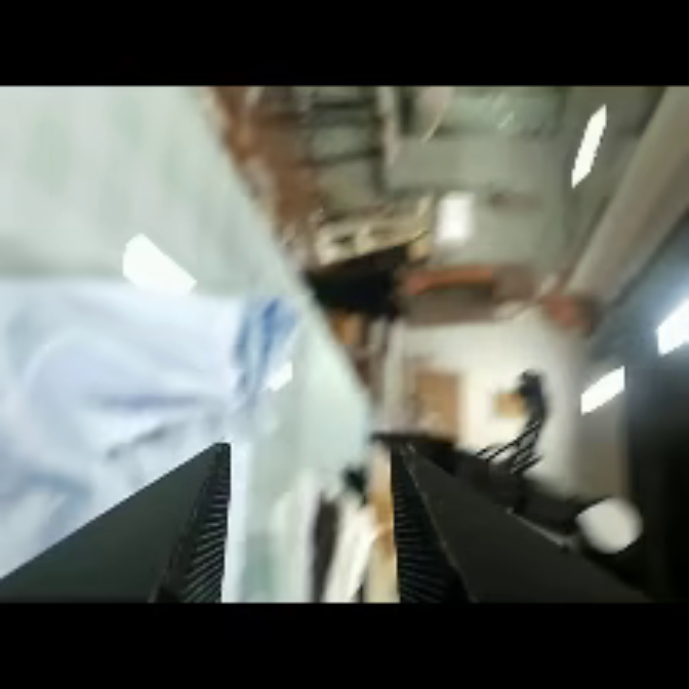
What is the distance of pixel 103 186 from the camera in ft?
1.487

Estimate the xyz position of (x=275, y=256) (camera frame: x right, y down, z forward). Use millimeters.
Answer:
(-54, -119, 882)

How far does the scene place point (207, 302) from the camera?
641 millimetres

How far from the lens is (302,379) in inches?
41.15

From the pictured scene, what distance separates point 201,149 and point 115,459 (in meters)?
0.282

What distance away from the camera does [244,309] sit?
753mm

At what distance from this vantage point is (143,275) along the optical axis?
51.4cm

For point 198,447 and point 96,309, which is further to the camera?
point 198,447

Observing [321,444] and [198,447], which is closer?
[198,447]

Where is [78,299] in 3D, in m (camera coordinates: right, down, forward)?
(-0.140, -0.033, 0.427)

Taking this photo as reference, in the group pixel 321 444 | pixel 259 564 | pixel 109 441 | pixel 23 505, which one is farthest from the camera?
pixel 321 444

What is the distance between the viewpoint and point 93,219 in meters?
0.443

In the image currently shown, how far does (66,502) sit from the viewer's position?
42.3 cm

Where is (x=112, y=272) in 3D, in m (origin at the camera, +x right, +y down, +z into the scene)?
(-0.132, -0.053, 0.468)

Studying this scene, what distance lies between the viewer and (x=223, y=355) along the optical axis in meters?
0.688

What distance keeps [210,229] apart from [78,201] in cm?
22.7

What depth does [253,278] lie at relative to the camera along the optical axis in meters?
0.787

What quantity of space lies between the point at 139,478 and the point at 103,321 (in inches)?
4.84

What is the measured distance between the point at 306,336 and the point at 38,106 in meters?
0.696

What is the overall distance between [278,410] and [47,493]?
0.517 metres

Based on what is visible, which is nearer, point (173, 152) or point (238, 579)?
point (173, 152)

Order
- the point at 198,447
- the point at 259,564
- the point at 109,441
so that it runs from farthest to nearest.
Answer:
the point at 259,564 → the point at 198,447 → the point at 109,441

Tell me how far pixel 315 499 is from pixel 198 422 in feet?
1.868
